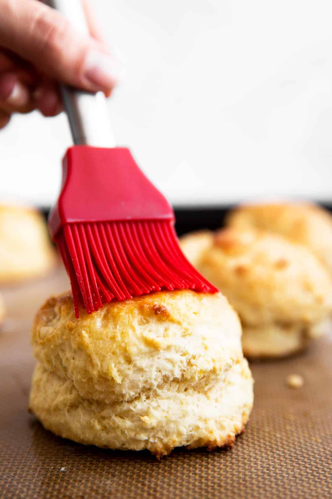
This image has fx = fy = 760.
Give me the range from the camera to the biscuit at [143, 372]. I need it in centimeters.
Roughly 21.0 centimeters from the viewpoint.
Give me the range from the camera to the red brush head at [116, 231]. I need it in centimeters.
Roughly 22.8 centimeters from the viewpoint.
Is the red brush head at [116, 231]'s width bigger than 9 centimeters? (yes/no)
No
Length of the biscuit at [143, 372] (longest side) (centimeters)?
Roughly 6.1 centimeters at its longest.
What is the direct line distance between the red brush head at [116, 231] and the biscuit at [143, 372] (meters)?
Roughly 0.044 meters in a straight line.
